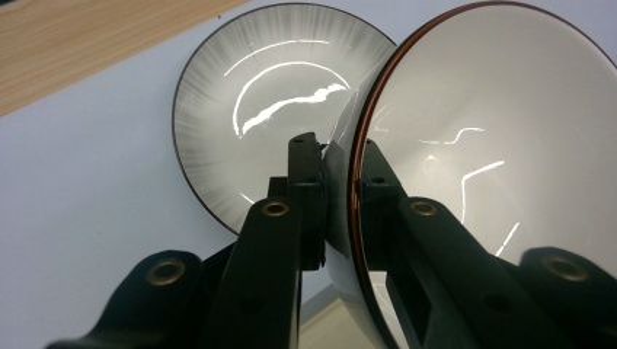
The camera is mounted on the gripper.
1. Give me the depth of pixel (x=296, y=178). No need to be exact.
9 cm.
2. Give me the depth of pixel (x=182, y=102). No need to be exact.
21 cm.
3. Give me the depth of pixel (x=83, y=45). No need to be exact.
25 cm.
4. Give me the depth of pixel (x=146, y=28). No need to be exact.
27 cm.
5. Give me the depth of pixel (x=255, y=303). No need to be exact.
5 cm.
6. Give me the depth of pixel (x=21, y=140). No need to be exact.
22 cm.
